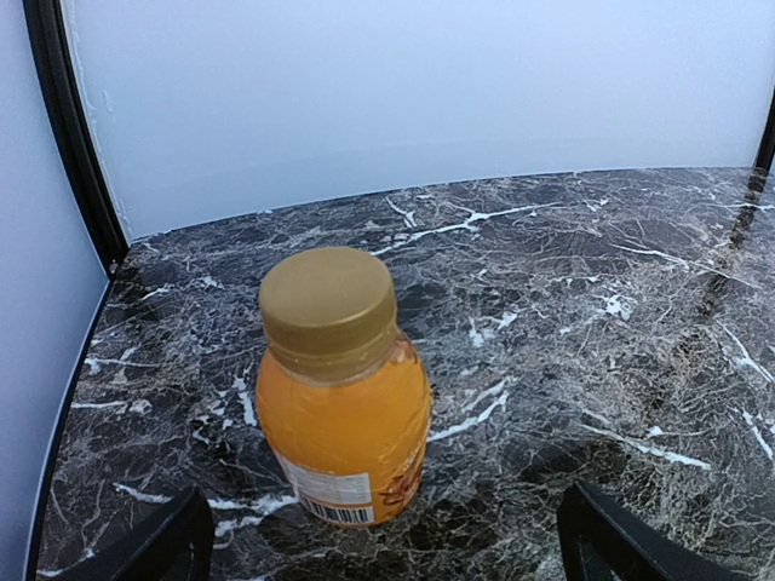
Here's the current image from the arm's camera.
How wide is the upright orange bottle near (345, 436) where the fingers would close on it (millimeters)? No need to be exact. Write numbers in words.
Fifty-seven millimetres.

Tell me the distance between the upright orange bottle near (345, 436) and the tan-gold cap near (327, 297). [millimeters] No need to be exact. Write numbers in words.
Forty-four millimetres.

